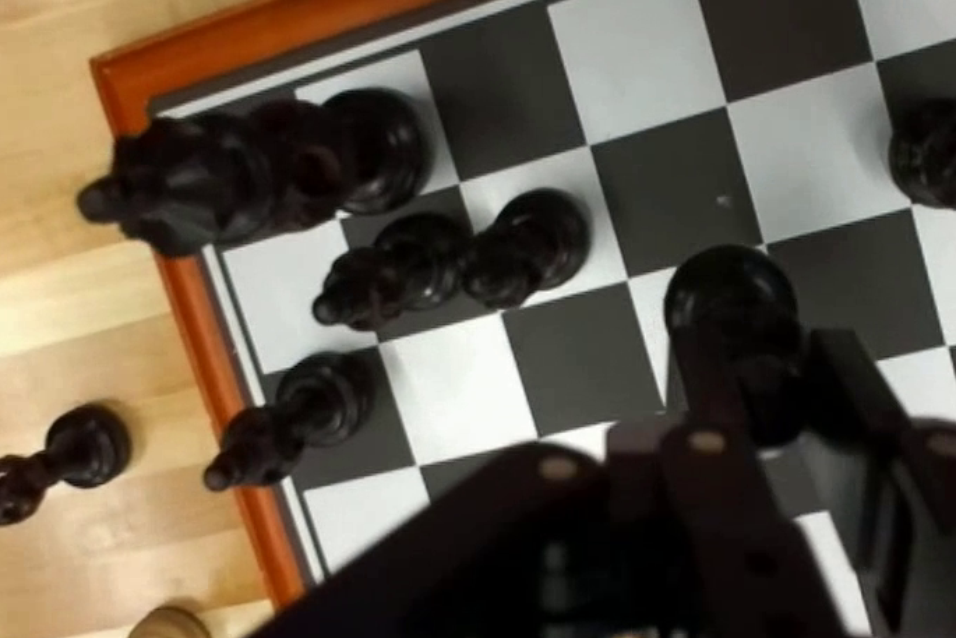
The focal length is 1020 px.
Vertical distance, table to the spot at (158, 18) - 0.0 centimetres
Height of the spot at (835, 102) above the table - 1.7 centimetres
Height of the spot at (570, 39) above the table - 1.7 centimetres
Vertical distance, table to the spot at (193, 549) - 0.0 centimetres
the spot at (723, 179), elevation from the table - 1.7 centimetres
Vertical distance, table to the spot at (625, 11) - 1.7 centimetres
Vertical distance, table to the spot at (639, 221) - 1.7 centimetres
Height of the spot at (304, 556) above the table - 1.7 centimetres
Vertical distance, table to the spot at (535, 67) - 1.7 centimetres
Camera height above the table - 30.0 centimetres
